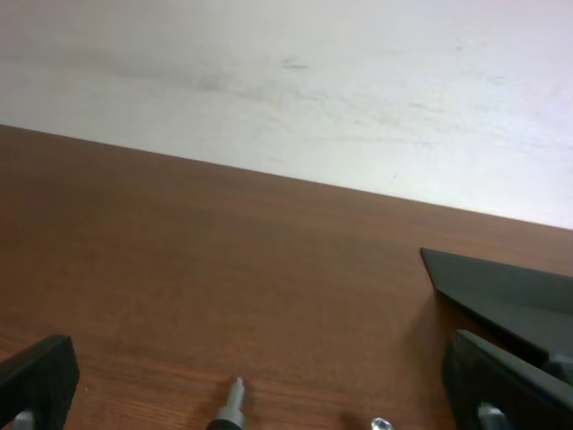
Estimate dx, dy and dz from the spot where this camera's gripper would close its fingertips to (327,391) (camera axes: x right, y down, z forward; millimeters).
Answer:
(38, 99, 199)

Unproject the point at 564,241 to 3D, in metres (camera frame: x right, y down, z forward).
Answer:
(0.423, 0.041, 0.614)

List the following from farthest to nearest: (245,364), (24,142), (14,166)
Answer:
(24,142), (14,166), (245,364)

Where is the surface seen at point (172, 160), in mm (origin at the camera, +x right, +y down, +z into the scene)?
(-183, -87, 612)

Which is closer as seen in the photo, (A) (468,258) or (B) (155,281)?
(B) (155,281)

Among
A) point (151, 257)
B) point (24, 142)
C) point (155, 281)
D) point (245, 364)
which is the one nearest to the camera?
point (245, 364)

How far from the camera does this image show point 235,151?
2.027ft

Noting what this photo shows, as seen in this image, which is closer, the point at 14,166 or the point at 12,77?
the point at 14,166

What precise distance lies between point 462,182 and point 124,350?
1.781 ft

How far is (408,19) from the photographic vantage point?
520 mm

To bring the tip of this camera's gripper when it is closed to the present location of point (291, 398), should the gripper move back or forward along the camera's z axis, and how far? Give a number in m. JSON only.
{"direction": "forward", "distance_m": 0.188}

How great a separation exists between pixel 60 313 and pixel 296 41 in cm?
44.4

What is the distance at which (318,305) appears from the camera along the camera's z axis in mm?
378

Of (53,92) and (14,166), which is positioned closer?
(14,166)

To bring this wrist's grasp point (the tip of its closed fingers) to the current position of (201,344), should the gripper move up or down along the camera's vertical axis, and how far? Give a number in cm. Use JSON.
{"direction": "down", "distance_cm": 7.1}

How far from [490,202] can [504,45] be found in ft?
0.768

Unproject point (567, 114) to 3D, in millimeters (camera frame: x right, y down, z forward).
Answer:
(394, -142, 565)

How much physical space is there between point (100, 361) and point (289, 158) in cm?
42.1

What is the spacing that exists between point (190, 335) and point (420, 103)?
0.454m

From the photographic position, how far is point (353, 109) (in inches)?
22.74

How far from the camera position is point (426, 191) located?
0.635m

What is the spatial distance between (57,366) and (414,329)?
346 mm

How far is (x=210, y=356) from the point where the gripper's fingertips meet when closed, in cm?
22.6

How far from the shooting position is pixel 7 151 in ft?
1.774

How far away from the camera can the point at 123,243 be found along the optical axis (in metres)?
0.404

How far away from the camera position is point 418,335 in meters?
0.369

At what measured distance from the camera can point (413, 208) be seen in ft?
2.034
